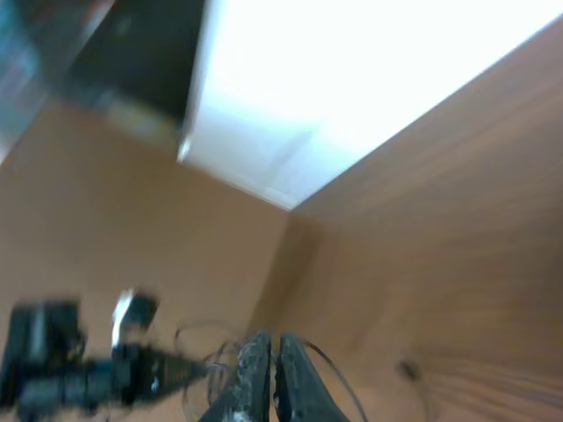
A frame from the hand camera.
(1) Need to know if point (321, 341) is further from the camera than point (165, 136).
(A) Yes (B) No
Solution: B
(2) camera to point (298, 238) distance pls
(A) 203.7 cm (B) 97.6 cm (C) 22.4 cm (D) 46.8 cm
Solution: B
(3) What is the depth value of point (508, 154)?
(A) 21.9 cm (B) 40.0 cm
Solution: B
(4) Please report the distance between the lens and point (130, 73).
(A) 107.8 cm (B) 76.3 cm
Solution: A
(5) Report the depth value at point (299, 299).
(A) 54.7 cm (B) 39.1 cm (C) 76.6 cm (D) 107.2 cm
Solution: C
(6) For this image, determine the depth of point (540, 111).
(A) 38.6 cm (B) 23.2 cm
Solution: A
